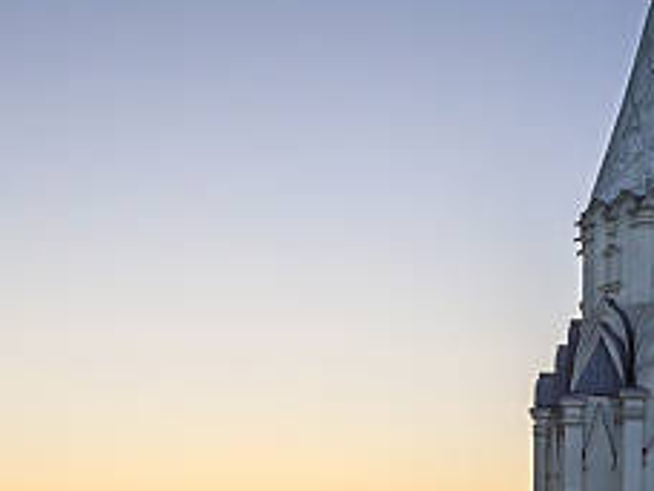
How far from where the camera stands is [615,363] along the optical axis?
131ft

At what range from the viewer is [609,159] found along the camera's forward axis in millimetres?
43406

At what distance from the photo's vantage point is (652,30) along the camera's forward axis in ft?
143

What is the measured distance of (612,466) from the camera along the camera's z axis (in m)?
39.3

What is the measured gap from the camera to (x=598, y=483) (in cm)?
3921

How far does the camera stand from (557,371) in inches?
1702

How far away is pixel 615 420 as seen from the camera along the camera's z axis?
39.4m

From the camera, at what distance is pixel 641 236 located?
40689 mm

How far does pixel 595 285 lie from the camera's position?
42288 mm
